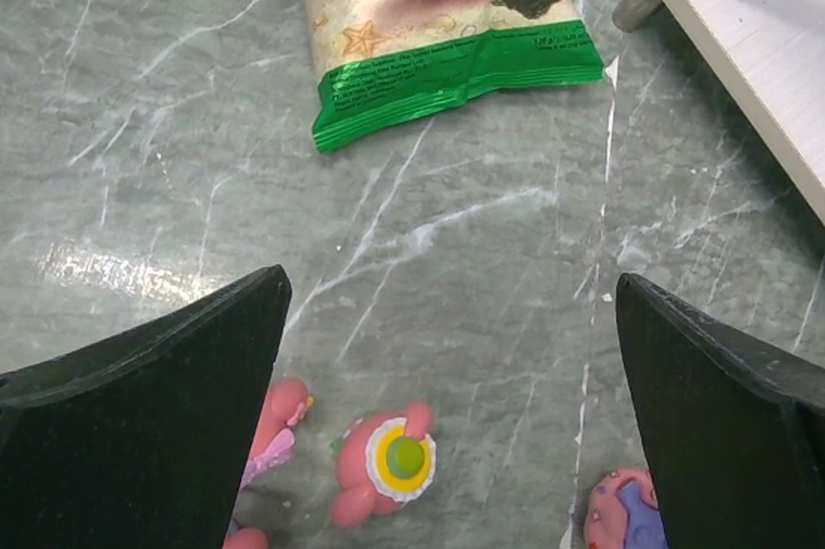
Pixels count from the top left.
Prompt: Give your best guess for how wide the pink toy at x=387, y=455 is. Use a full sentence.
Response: The breadth of the pink toy at x=387, y=455 is about 42 millimeters.

